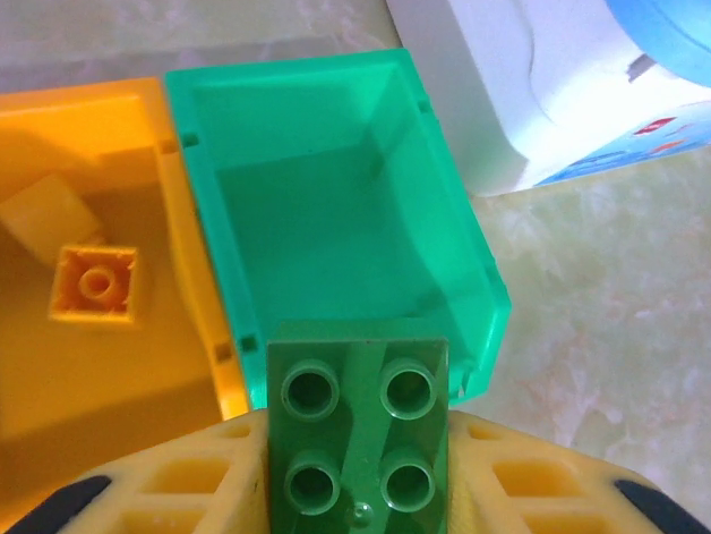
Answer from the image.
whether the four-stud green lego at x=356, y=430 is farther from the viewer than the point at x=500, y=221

No.

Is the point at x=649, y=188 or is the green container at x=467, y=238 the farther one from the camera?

point at x=649, y=188

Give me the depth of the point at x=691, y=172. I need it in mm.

363

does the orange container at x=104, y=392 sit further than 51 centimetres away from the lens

No.

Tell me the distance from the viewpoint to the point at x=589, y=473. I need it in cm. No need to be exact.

6

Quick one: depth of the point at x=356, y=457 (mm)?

76

